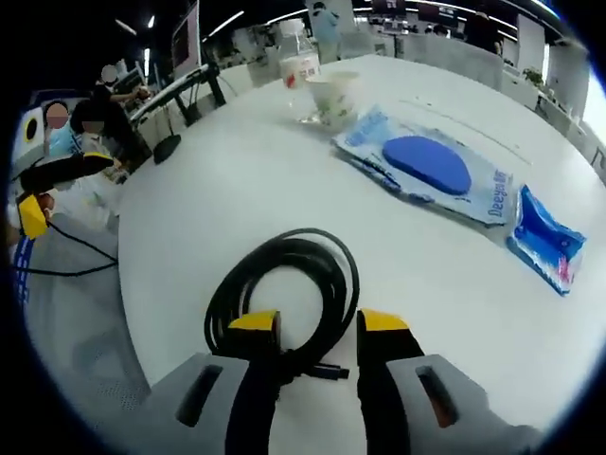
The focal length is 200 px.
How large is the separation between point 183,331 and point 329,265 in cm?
14.5

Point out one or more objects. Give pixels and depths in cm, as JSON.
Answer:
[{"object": "bottle", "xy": [300, 66], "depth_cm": 21.5}]

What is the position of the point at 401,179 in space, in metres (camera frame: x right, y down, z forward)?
(0.087, -0.043, 0.185)

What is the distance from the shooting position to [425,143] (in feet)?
0.66

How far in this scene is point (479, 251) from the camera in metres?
0.13

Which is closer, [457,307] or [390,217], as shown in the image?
[457,307]

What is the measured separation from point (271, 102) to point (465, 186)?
42.3cm

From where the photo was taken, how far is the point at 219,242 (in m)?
0.18

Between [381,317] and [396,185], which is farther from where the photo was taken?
[396,185]

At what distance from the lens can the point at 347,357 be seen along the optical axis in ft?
0.36

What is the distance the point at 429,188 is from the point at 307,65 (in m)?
0.23

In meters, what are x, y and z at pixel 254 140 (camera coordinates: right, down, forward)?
(-0.096, -0.130, 0.293)

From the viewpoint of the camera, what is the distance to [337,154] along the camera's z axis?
23.3 centimetres

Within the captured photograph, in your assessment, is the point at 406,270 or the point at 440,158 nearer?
the point at 406,270

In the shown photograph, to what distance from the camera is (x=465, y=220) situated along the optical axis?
0.15 meters

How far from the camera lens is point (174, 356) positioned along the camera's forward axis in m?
0.12

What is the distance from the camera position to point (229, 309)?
0.431 feet

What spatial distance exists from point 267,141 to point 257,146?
1.7 centimetres
